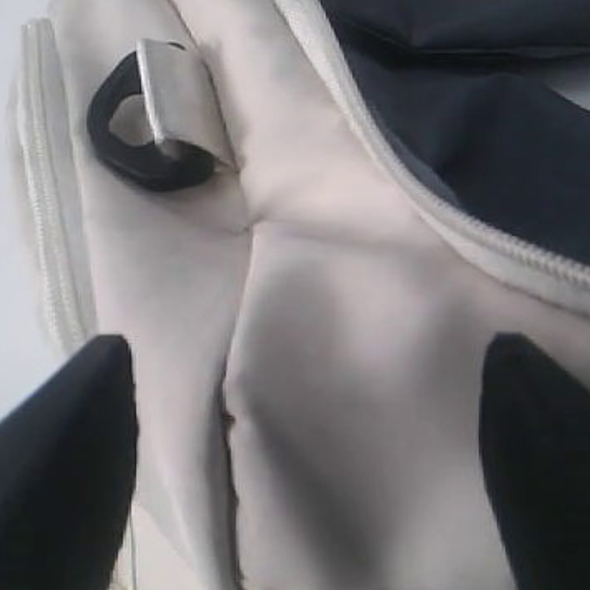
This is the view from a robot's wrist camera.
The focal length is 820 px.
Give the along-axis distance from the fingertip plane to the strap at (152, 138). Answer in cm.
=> Approximately 8.5cm
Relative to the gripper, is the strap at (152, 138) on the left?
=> Yes
